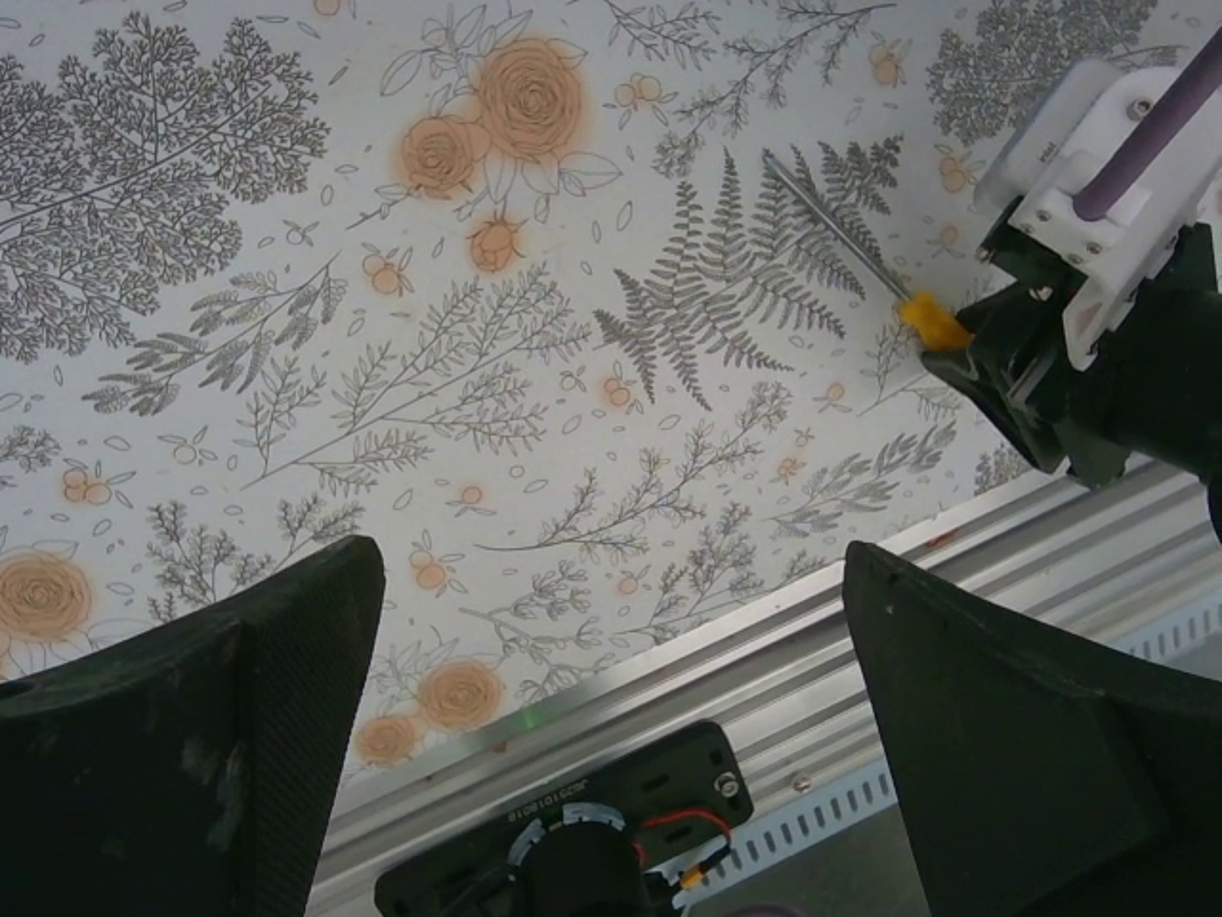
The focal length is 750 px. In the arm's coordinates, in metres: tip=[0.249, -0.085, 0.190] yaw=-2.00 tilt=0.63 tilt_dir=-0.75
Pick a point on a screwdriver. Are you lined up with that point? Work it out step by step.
Screwdriver: pixel (936, 323)
Spot straight below the gripper: (516, 388)
Offset right in the image ≈ 0.196 m
Offset up in the image ≈ 0.024 m
Image right, in the arm's axes = (cos(yaw), sin(yaw)) = (cos(-2.00), sin(-2.00)) = (-0.416, -0.909)
Image up, in the arm's axes = (-sin(yaw), cos(yaw)) = (0.909, -0.416)
Move = offset right × image right + offset up × image up = 0.196 × (-0.416, -0.909) + 0.024 × (0.909, -0.416) = (-0.060, -0.188) m
Goal = tip + move = (0.249, -0.085) + (-0.060, -0.188) = (0.189, -0.273) m
Length of the move = √((-0.060)² + (-0.188)²) = 0.197 m
Lined up (within 0.02 m)? 0.197 ≥ 0.02, so no
